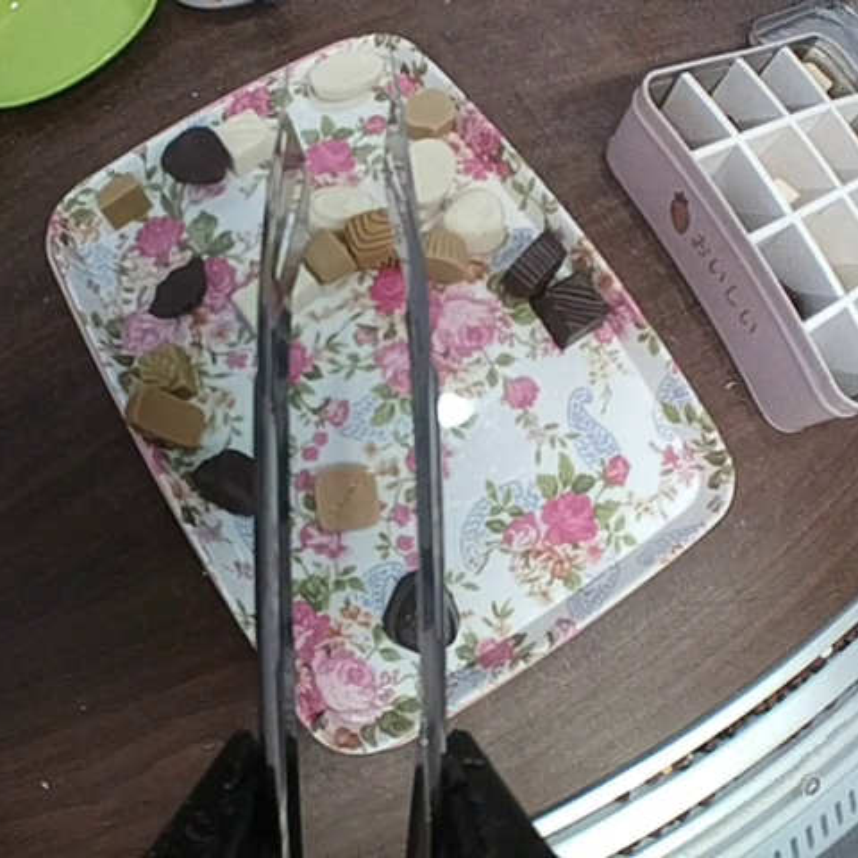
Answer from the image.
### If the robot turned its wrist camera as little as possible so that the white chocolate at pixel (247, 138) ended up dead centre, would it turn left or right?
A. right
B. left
B.

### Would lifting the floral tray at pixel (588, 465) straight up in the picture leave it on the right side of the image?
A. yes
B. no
A.

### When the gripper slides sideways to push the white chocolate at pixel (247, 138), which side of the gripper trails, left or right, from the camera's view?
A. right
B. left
A.

